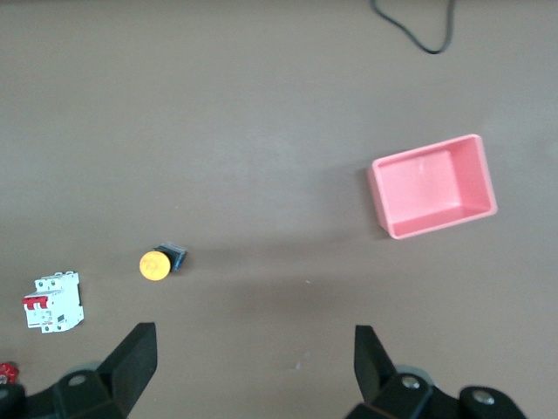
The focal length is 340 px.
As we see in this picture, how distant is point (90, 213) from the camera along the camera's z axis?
1.678 ft

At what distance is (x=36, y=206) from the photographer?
1.675 feet

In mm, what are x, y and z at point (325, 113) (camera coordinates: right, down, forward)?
(67, -145, 506)

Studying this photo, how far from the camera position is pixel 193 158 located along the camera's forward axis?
0.51 m

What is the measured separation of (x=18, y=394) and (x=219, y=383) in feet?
1.56

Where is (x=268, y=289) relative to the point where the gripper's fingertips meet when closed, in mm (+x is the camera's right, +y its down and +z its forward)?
(-9, 61, 355)

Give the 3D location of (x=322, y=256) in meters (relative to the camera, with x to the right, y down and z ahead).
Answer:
(0.062, 0.069, 0.516)

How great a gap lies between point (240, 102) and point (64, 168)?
286 mm

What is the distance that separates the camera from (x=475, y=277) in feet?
1.70

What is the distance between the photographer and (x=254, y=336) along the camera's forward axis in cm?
52.2

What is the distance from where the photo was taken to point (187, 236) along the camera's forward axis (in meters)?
0.51

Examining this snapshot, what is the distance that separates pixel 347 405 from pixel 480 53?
1.894ft

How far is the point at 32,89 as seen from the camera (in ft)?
1.65

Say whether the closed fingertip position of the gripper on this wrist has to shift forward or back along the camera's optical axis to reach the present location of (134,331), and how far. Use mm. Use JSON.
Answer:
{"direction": "back", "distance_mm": 25}

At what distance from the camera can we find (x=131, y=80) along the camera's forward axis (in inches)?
19.78

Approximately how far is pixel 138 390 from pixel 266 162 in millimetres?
406

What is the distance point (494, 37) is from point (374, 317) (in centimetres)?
45.9

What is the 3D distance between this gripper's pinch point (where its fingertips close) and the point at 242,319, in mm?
376

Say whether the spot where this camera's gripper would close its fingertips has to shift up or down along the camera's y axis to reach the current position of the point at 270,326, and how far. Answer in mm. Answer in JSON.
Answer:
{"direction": "down", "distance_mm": 118}

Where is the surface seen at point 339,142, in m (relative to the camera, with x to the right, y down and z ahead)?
(0.088, -0.103, 0.508)

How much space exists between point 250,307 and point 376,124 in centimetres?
33.8

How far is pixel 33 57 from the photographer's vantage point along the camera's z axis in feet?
1.64
